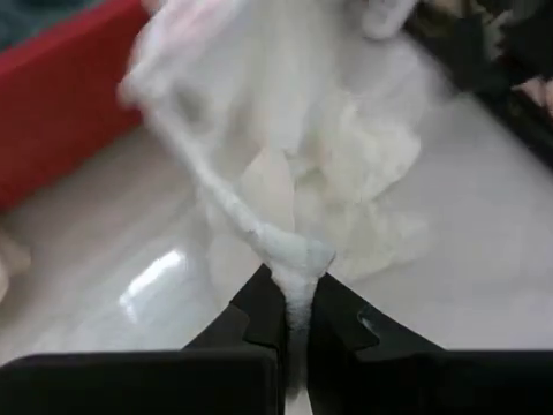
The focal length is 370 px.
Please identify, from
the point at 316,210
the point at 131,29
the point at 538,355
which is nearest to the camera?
the point at 538,355

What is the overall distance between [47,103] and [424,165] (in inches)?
19.77

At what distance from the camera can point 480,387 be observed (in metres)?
0.036

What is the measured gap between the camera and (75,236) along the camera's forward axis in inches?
17.36

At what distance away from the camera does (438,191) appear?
0.568 m

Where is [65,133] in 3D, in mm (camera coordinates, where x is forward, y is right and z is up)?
(392, -230, 81)

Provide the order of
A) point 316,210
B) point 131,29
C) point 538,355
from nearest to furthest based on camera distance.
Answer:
point 538,355, point 131,29, point 316,210

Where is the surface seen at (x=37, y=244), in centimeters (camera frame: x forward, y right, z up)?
(42.8, -28.7, -4.5)

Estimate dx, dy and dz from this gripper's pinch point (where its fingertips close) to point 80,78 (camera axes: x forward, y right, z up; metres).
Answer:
(0.224, -0.185, 0.139)

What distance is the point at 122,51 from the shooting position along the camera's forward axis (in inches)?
13.45

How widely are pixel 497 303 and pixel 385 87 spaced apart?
363 millimetres

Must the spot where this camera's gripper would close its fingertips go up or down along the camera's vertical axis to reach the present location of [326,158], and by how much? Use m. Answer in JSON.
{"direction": "up", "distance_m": 0.086}

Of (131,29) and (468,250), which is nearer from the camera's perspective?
(131,29)

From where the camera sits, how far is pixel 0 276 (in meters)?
0.366

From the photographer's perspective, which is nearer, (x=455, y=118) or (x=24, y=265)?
(x=24, y=265)

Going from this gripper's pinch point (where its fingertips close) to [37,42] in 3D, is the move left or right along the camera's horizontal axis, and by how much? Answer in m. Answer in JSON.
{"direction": "left", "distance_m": 0.188}

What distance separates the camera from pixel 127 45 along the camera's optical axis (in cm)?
33.9

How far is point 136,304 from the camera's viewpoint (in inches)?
16.98

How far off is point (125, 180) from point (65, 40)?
21.6 cm

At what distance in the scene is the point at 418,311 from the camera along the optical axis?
0.497m

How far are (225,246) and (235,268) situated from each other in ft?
0.100

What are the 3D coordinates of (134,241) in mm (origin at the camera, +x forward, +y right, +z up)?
(454, -178, -42)

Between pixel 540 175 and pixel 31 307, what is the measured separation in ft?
2.471

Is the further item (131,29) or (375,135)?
(375,135)

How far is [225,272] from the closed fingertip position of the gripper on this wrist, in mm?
361

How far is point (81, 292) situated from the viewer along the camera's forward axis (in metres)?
0.423

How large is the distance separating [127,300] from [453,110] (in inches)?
22.64
